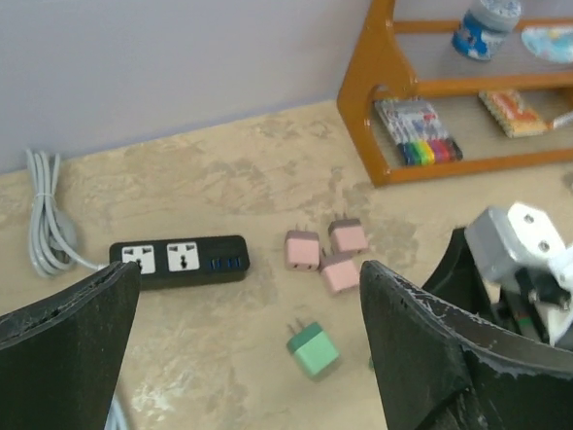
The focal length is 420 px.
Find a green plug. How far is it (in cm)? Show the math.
Pixel: (310, 346)
Edges: (298, 331), (327, 366)
Size in pixels = sqrt((327 - 298)**2 + (366 - 331)**2) = 45 px
Actual size ~ 4.8 cm
Distance from the camera = focal length * actual size / size in pixels = 420 * 4.8 / 45 = 44.8 cm
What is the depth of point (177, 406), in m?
0.43
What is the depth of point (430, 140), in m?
0.65
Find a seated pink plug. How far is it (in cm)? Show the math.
Pixel: (339, 269)
Edges: (339, 253), (339, 291)
Size in pixels = 291 - 253 = 38 px
Actual size ~ 4.7 cm
Distance from the camera = focal length * actual size / size in pixels = 420 * 4.7 / 38 = 51.9 cm
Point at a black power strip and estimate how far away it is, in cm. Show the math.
Pixel: (201, 260)
Edges: (178, 239), (181, 286)
Size in pixels = sqrt((181 - 178)**2 + (286 - 239)**2) = 47 px
Actual size ~ 5.5 cm
Distance from the camera = focal length * actual size / size in pixels = 420 * 5.5 / 47 = 49.1 cm
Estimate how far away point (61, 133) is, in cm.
54.5
